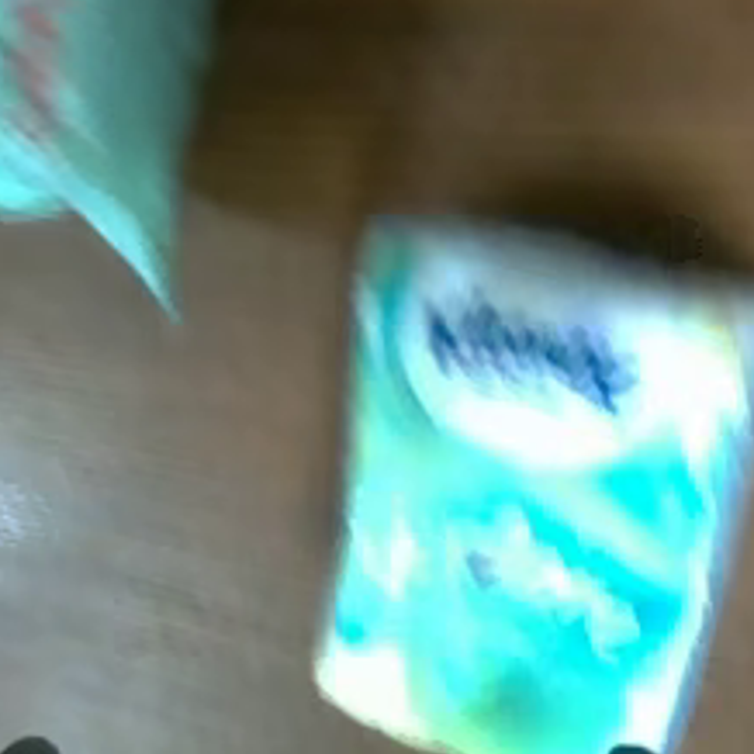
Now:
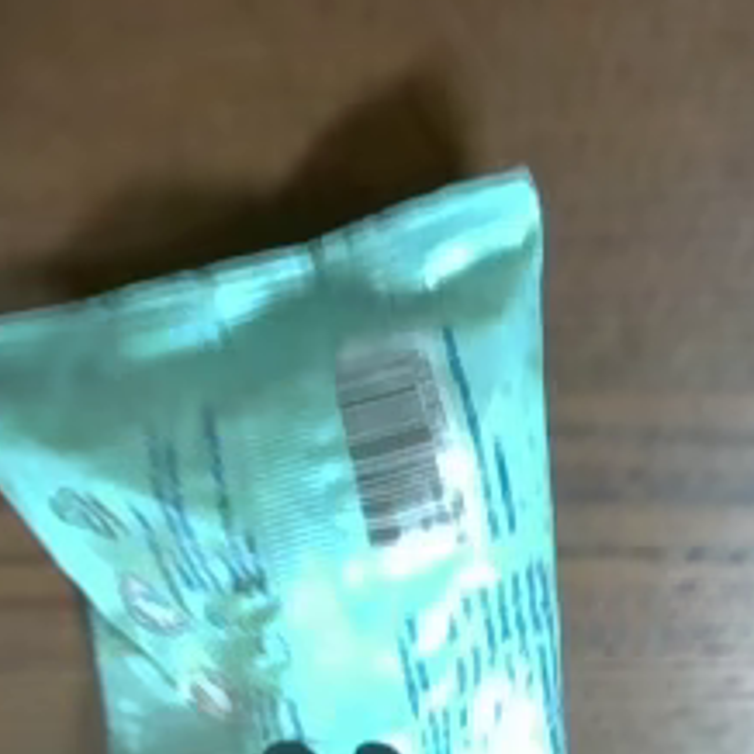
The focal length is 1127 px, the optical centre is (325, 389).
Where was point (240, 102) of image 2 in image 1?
out of view
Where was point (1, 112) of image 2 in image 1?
out of view
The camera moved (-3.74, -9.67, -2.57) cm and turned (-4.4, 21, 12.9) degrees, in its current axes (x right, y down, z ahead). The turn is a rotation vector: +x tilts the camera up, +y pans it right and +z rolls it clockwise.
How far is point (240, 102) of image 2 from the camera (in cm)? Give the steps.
Match in image 1: out of view, so can't triangulate
Estimated depth ≈ 15.5 cm
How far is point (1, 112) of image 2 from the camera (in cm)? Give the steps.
Match in image 1: out of view, so can't triangulate
Estimated depth ≈ 15.8 cm
